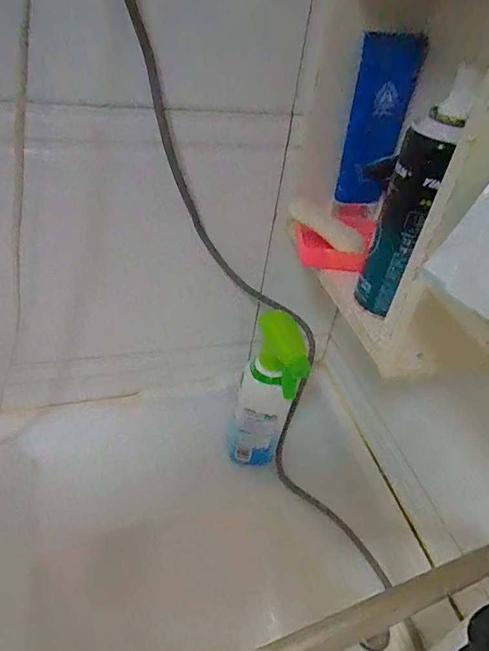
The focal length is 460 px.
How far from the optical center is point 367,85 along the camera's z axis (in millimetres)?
432

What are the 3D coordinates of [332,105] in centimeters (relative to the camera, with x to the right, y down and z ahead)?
(8.6, -21.6, 45.1)

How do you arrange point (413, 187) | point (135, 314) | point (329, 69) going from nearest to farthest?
point (413, 187) → point (329, 69) → point (135, 314)

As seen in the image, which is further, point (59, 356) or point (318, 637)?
point (59, 356)

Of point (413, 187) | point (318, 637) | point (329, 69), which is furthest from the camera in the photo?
point (329, 69)

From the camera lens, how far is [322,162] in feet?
1.578

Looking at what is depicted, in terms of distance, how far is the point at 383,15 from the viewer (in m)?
0.401

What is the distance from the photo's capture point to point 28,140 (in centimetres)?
39.6

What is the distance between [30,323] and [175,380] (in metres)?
0.204

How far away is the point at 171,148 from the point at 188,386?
0.329 m

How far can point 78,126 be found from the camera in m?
0.390

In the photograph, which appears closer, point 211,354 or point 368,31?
point 368,31

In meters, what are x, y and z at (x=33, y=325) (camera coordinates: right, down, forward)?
(-0.249, 0.000, 0.540)

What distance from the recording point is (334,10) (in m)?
0.401

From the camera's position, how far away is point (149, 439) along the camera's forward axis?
603 mm

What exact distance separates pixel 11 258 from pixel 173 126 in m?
0.214

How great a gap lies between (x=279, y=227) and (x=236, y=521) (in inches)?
14.73

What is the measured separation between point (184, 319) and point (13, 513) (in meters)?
0.309

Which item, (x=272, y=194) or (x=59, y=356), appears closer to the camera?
(x=272, y=194)

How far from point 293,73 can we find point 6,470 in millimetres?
542

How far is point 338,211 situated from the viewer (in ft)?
1.649

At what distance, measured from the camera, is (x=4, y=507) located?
1.790ft

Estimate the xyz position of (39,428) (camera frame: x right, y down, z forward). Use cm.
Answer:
(-26.2, 13.3, 58.8)
